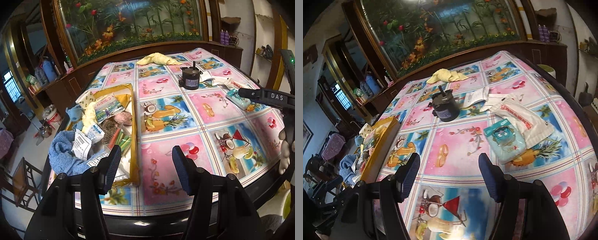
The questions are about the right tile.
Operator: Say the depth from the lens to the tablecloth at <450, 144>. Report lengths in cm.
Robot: 23.6
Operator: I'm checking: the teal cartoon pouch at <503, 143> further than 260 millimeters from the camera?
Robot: no
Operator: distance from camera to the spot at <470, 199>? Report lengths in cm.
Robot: 14.2
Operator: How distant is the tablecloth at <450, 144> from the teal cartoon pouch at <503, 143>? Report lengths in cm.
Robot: 11.1
